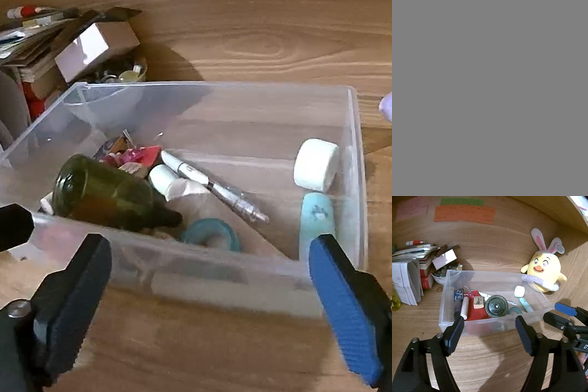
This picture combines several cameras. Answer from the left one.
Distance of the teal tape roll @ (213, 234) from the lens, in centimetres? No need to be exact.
around 22 centimetres
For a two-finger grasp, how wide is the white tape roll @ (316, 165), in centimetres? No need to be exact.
around 3 centimetres
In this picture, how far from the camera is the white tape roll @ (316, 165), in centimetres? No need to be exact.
around 24 centimetres
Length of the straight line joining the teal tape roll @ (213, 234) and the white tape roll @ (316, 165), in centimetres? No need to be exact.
around 9 centimetres
